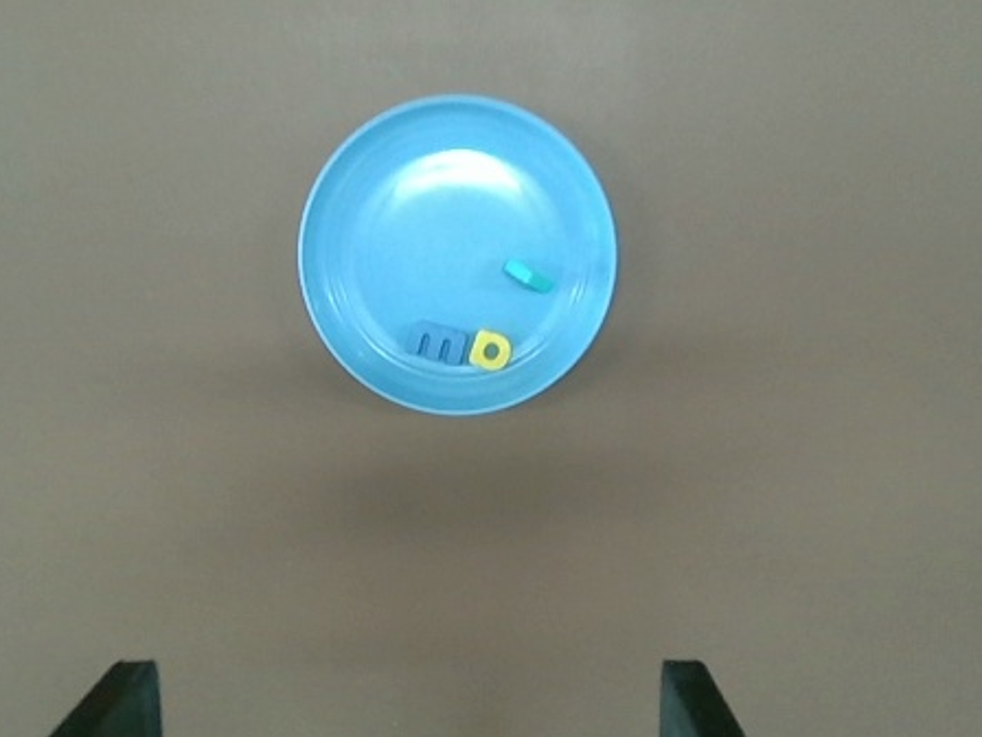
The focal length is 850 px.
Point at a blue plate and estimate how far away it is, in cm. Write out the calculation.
Pixel: (419, 218)
Opposite edges: (299, 256), (617, 256)
Apparent span = 617 - 299 = 318 px
True span ≈ 19.7 cm
Distance = focal length × true span / apparent span = 850 × 19.7 / 318 = 52.7 cm
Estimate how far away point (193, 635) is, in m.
0.609
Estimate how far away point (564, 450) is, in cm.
57.6
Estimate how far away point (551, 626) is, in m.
0.604
